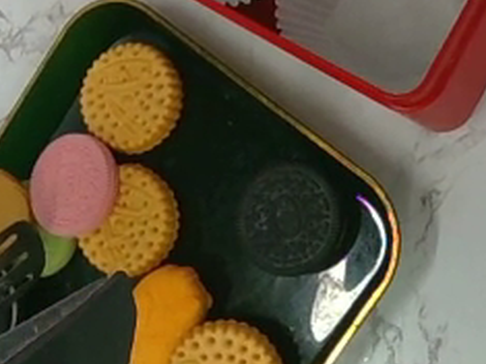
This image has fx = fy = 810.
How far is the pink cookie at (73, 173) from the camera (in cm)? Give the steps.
Real size ≈ 4.5 cm
Edges: (73, 133), (73, 238)
Size in pixels = 238 - 133 = 105 px
Depth = focal length * real size / size in pixels = 810 * 4.5 / 105 = 34.7 cm
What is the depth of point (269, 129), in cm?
33.4
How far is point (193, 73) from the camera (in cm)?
34.7
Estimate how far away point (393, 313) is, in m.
0.319
